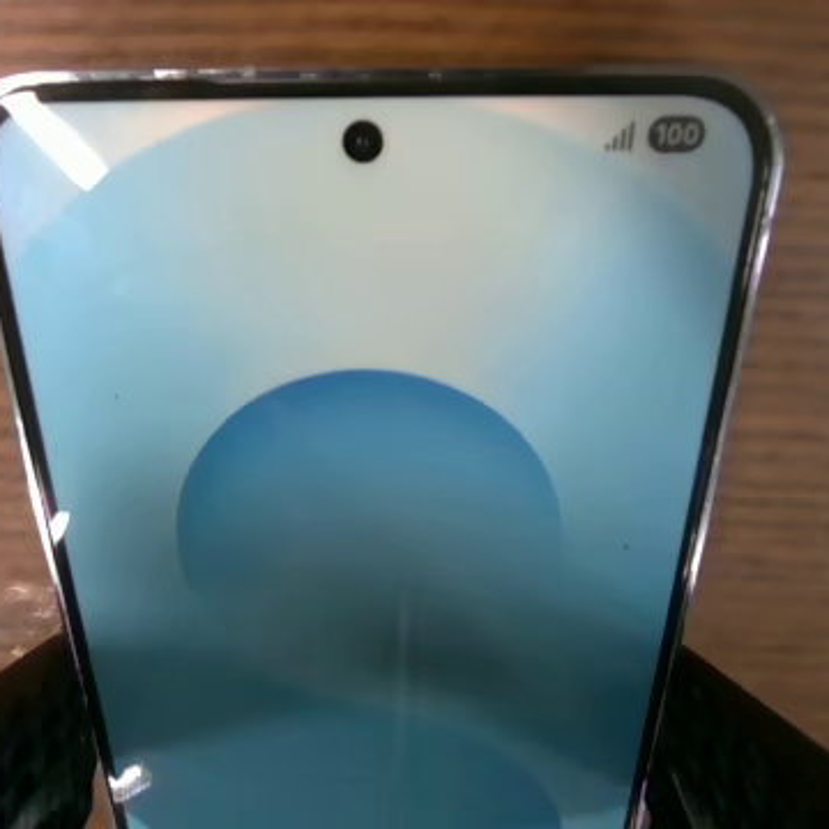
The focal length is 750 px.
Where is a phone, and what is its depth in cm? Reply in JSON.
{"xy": [376, 286], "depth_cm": 7.0}
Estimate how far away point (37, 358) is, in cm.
7.3
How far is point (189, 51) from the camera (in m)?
0.069
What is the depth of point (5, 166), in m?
0.066
